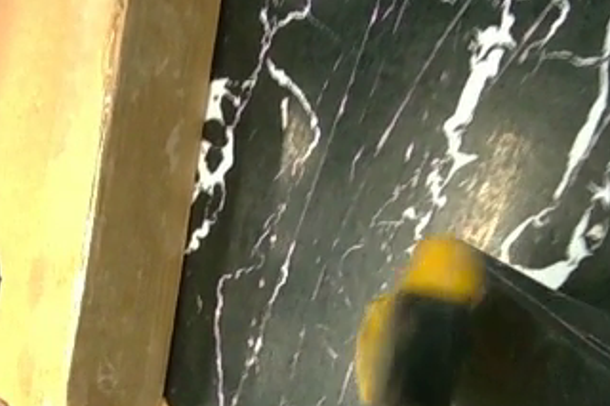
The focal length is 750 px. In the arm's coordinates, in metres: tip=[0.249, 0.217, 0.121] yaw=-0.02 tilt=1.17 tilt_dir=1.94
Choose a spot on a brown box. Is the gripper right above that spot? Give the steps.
Brown box: pixel (94, 35)
Spot straight below the gripper: (448, 257)
Gap right in the picture ≈ -0.101 m
Gap up in the picture ≈ 0.080 m
Picture right, in the arm's axes = (cos(yaw), sin(yaw)) = (cos(-0.02), sin(-0.02)) = (1.000, -0.020)
Picture up, in the arm's axes = (-sin(yaw), cos(yaw)) = (0.020, 1.000)
Move = gap right × picture right + gap up × picture up = -0.101 × (1.000, -0.020) + 0.080 × (0.020, 1.000) = (-0.099, 0.082) m
Goal = tip + move = (0.249, 0.217) + (-0.099, 0.082) = (0.150, 0.299) m
Length of the move = √((-0.099)² + 0.082²) = 0.129 m
Lined up (within 0.02 m)? 0.129 ≥ 0.02, so no
